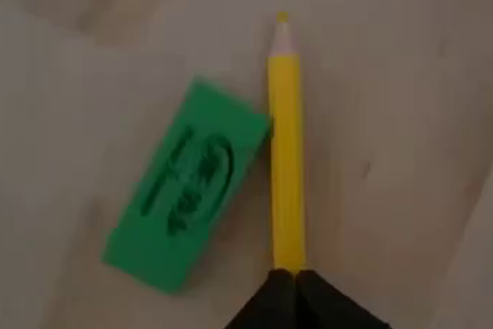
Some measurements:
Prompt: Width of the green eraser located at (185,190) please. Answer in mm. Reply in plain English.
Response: Roughly 20 millimetres.

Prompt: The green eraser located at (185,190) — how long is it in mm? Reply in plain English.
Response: 48 millimetres, roughly.

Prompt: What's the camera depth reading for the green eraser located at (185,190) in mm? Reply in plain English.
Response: That's 108 millimetres.

